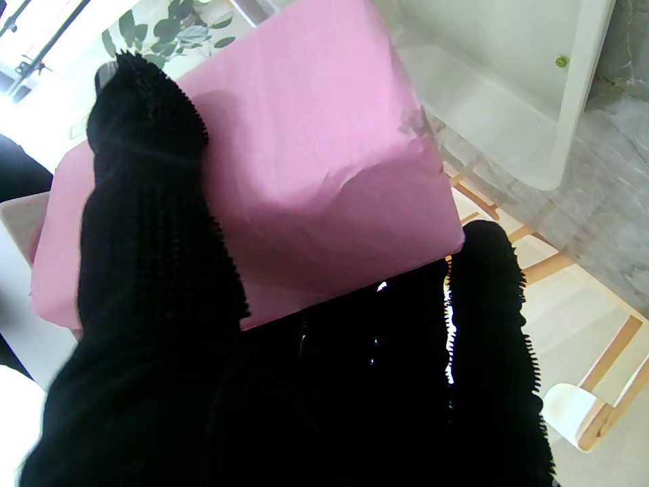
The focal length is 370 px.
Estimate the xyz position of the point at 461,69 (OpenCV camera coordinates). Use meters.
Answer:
(0.106, -0.135, 0.288)

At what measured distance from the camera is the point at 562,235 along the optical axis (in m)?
0.381

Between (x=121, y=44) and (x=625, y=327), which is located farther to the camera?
(x=121, y=44)

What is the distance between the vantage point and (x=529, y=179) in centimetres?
24.8

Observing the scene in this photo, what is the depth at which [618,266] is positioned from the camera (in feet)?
1.082

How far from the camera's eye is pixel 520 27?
21.4cm

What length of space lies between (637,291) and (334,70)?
38.7 cm

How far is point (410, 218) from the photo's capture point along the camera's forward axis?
80mm

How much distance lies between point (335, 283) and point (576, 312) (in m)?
0.390

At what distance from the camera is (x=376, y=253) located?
0.086 m

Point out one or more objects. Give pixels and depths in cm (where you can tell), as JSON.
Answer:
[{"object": "tray", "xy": [506, 101], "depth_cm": 26.4}, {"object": "container", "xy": [303, 149]}]

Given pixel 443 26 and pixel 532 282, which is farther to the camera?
pixel 532 282

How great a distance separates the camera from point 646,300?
330mm

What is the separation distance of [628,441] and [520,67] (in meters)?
0.318

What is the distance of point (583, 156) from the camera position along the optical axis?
0.261 metres

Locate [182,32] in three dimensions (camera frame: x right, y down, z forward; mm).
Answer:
(-359, -533, 932)

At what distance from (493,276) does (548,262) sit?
0.367m

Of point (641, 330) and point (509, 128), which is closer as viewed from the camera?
point (509, 128)
